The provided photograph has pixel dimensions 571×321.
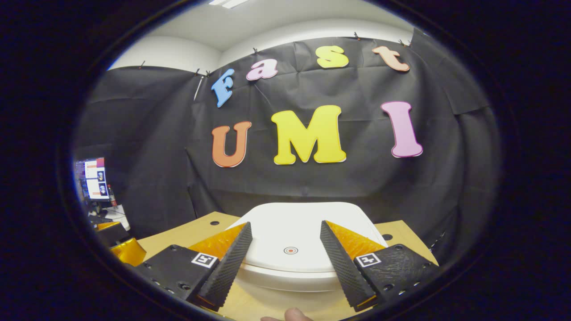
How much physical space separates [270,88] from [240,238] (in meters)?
0.868

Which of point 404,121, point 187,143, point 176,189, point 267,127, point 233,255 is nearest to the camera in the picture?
point 233,255

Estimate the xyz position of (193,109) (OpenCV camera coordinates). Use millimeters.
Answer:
(-841, -566, 980)

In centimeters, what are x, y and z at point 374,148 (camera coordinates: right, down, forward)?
(38.2, -8.4, 54.1)

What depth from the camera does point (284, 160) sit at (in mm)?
718

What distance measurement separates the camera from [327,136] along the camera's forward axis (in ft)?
2.071

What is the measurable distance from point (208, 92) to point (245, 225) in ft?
4.222

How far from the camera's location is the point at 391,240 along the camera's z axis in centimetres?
38.9

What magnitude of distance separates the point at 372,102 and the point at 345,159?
0.354 meters

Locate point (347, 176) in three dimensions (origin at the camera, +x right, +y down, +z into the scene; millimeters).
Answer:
(271, 56, 597)

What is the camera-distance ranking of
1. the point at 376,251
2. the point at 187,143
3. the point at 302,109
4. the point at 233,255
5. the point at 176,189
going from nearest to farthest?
the point at 376,251, the point at 233,255, the point at 302,109, the point at 176,189, the point at 187,143

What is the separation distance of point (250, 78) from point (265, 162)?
2.242ft

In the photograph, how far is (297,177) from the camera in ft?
2.267

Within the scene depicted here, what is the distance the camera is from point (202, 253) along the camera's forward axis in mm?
62

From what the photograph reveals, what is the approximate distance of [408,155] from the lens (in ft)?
1.487

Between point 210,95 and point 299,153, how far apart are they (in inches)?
37.32

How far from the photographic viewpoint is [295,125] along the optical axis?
683 millimetres

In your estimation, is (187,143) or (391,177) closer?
(391,177)

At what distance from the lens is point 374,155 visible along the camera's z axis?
54.1 centimetres

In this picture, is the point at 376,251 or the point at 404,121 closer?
the point at 376,251

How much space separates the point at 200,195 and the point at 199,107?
2.750ft

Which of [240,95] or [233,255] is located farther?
[240,95]

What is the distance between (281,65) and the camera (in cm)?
70.3
